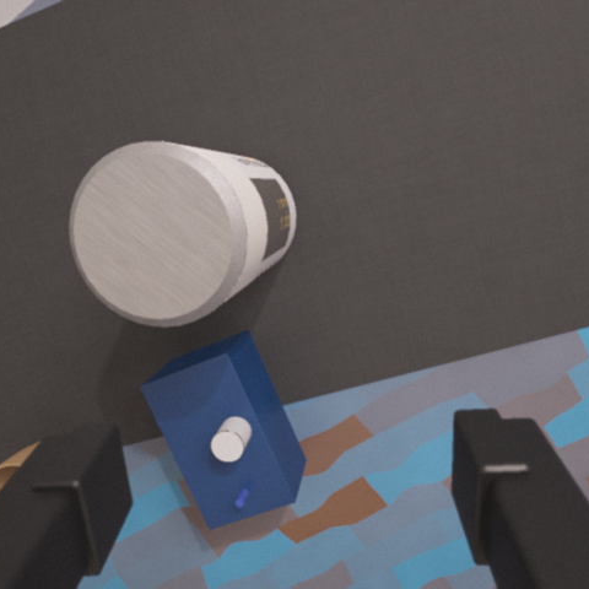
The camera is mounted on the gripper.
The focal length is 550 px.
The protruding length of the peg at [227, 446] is 0.018 m.
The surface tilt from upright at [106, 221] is 90 deg.
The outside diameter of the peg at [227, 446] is 0.016 m.
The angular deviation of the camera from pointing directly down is 15 deg.
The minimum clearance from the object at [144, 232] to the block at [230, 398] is 0.032 m.
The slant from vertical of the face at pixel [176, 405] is 90 deg.
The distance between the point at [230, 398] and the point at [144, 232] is 0.119 m.
